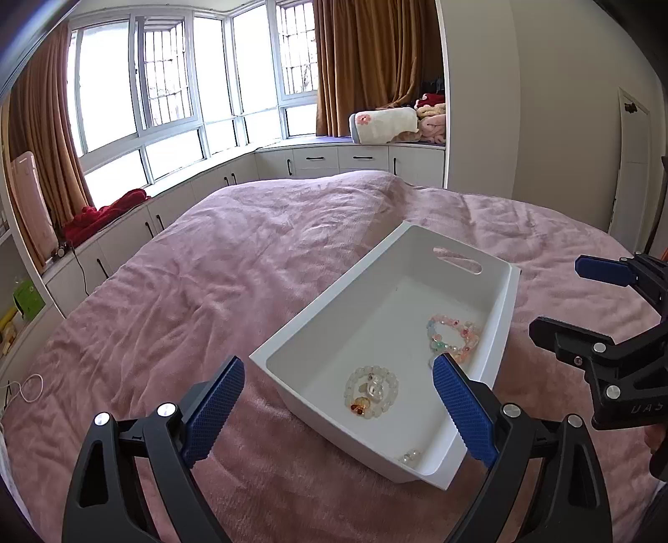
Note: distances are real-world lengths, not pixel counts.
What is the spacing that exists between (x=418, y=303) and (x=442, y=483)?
0.279m

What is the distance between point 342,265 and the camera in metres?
0.410

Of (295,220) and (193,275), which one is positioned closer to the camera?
(193,275)

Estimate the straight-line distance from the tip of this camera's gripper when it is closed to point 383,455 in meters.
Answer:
0.083

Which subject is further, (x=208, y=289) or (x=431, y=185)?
(x=431, y=185)

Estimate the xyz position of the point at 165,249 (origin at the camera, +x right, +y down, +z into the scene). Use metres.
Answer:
(-0.512, -0.117, 0.641)

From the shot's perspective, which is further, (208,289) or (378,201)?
(378,201)

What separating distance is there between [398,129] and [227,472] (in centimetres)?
172.0

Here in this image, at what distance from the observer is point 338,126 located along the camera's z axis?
1.769 meters

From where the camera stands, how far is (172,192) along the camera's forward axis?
1.196 m

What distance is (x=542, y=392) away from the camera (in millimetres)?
239

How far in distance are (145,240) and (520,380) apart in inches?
61.36

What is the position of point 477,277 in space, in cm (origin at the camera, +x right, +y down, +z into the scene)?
(20.3, -1.6, 33.1)

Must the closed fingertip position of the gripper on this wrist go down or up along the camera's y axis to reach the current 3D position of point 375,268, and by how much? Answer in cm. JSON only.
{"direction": "up", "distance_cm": 5.8}

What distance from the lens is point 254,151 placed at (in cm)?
178.4

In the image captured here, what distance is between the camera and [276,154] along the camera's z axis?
5.795 ft

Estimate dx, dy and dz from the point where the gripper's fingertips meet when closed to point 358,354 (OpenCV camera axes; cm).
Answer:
(2.8, 4.8, 18.4)

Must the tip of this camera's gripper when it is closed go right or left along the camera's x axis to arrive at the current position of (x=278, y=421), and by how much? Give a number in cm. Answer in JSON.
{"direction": "left", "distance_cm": 6.1}

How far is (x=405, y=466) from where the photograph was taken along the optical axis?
135 millimetres

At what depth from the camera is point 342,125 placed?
175.6cm

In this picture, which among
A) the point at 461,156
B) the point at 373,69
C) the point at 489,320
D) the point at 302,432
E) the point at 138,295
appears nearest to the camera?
the point at 302,432

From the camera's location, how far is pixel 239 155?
5.524 feet

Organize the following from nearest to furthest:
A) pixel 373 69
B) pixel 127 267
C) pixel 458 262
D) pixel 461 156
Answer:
pixel 458 262 < pixel 127 267 < pixel 461 156 < pixel 373 69

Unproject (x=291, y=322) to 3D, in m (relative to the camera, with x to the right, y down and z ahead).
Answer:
(-0.041, 0.031, 0.230)

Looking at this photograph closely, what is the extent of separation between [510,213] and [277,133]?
7.833ft

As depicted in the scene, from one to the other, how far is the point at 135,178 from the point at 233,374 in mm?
2156

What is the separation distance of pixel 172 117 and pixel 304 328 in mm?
2416
